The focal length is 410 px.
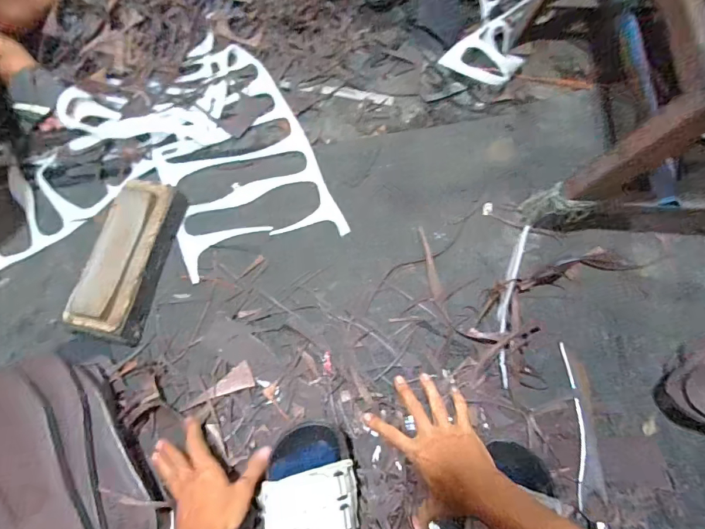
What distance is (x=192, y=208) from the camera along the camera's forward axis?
0.679m

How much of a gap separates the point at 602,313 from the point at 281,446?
48.9 cm

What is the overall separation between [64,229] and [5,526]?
1.374ft

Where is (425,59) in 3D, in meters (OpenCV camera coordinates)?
(0.141, -0.398, 0.800)

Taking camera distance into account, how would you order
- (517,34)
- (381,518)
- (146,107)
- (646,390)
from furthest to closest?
(517,34), (146,107), (646,390), (381,518)

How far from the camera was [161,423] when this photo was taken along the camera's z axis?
563mm

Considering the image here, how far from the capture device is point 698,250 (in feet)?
2.092

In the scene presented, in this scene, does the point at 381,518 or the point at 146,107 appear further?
the point at 146,107

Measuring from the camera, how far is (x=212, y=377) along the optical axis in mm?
576

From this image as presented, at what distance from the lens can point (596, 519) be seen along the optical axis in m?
0.499

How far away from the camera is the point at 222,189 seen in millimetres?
701

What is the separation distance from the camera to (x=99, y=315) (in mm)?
564

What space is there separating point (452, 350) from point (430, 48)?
587 mm

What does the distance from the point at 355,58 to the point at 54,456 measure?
0.784 m

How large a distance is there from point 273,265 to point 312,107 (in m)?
0.318

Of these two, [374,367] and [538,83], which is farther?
[538,83]

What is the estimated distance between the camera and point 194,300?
62.2cm

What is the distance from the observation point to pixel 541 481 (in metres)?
0.511

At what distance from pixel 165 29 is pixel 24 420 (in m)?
0.708

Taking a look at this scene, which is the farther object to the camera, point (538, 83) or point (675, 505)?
point (538, 83)

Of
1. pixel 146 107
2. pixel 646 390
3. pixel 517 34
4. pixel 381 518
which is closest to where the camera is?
pixel 381 518

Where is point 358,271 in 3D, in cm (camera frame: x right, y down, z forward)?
(0.9, 1.1, 63.4)

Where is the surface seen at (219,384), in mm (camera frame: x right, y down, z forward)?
(-184, 166, 572)
